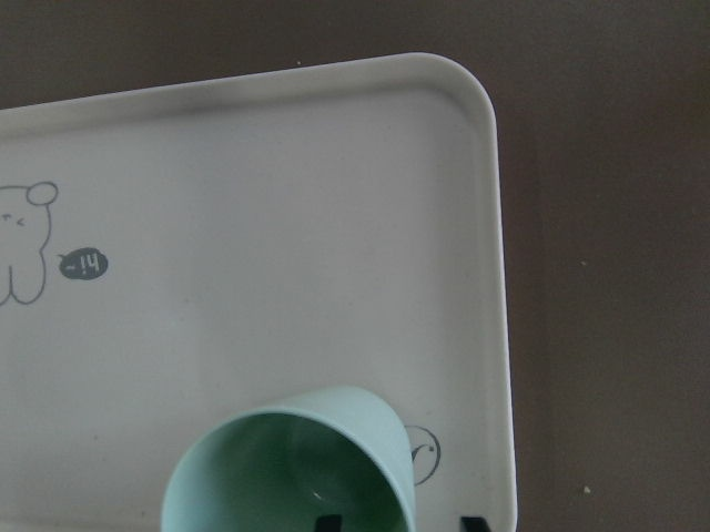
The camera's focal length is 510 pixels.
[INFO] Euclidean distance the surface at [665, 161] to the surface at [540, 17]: 3.1 in
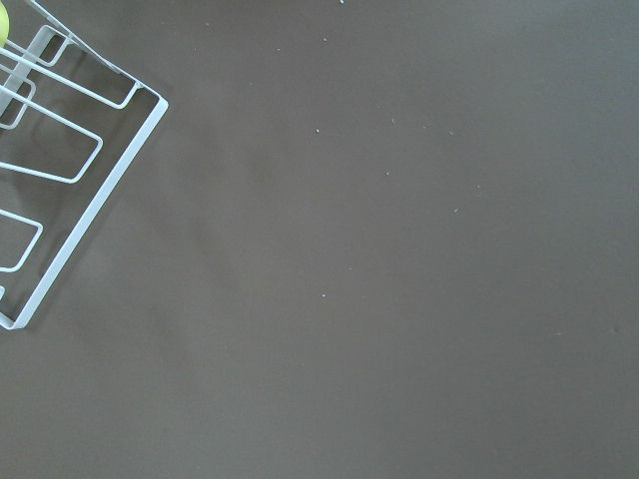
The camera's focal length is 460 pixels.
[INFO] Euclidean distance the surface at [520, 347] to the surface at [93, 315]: 13.2 in
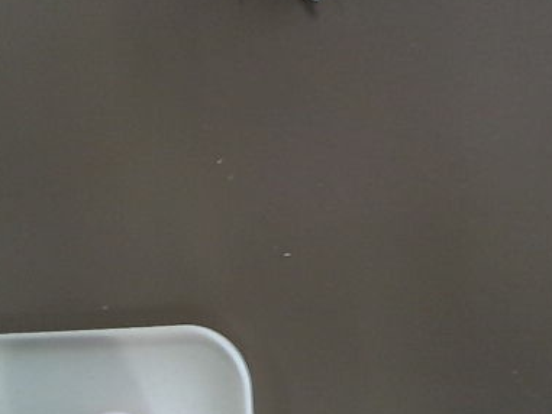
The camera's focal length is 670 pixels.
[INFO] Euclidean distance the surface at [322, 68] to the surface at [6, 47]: 7.4 in
